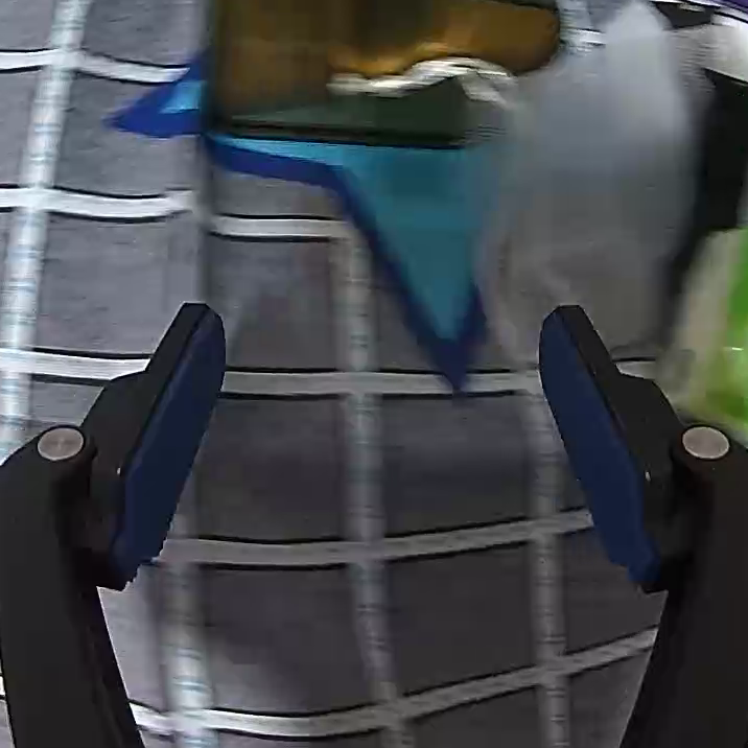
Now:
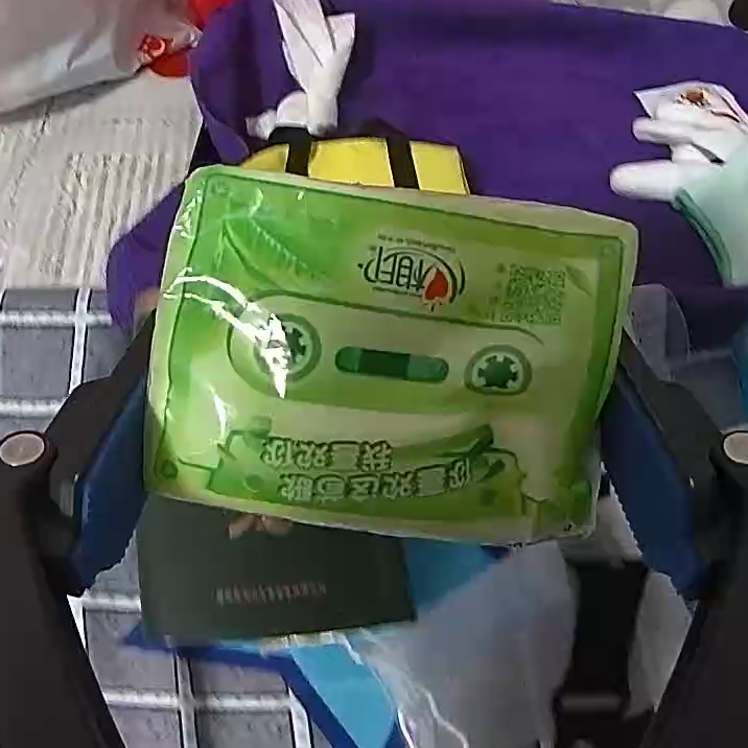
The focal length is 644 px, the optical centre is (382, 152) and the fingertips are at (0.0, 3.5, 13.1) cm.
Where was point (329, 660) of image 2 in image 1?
[398, 179]
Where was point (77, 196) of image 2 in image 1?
out of view
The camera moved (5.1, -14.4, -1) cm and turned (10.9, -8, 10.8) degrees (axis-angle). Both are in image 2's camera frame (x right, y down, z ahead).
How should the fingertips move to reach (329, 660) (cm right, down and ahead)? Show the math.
Same point in image 1: (398, 179)
Lens distortion: too large to triangulate
Depth by eye ≈ 17.5 cm
Right of the camera ≈ -1.9 cm
Down from the camera ≈ 18.0 cm
From the fingertips = (right, down, depth) - fingertips = (-1.9, 18.0, 17.5) - (0.0, 3.5, 13.1) = (-1.9, 14.5, 4.4) cm
Between the fingers? no
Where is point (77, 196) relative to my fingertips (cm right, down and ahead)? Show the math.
Same point in image 1: out of view, so can't triangulate
Depth by eye ≈ 31.0 cm
Right of the camera ≈ -15.9 cm
Down from the camera ≈ 2.3 cm
From the fingertips = (right, down, depth) - fingertips = (-15.9, 2.3, 31.0) - (0.0, 3.5, 13.1) = (-15.9, -1.2, 17.9) cm
Between the fingers? no
